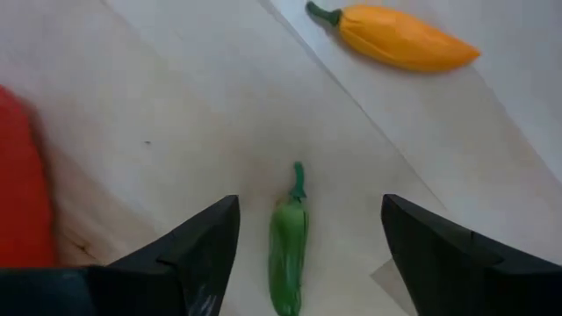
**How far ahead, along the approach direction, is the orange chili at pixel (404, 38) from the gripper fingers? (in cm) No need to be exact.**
1 centimetre.

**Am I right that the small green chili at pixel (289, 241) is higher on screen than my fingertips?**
No.

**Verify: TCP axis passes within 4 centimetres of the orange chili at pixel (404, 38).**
No.

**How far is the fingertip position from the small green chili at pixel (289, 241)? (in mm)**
16 millimetres.

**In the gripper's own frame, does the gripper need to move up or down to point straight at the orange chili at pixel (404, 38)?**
It's up.

